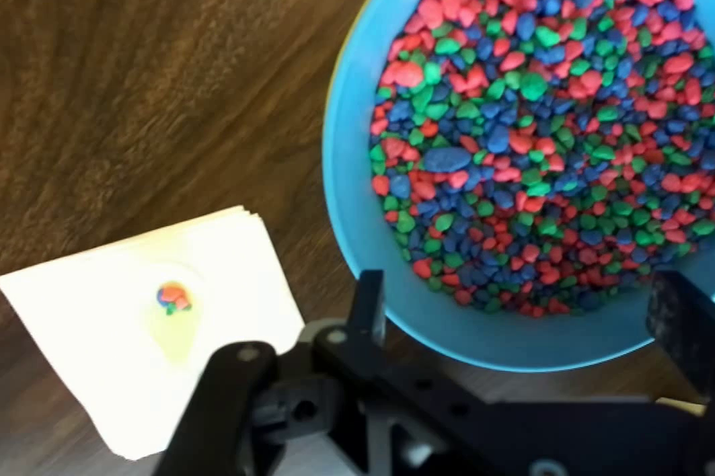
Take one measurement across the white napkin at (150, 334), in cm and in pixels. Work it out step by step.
Physical span ~ 12.7 cm
Edges: (57, 372), (286, 281)
Span in pixels = sqrt((286 - 57)**2 + (372 - 281)**2) = 246 px
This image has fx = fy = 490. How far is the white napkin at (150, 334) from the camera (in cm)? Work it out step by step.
Depth = focal length * physical span / span in pixels = 490 * 12.7 / 246 = 25.3 cm
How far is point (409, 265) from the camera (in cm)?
20.6
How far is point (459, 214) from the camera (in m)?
0.203
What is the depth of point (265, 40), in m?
0.207
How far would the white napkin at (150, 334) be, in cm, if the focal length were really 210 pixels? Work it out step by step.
Depth = focal length * physical span / span in pixels = 210 * 12.7 / 246 = 10.8 cm
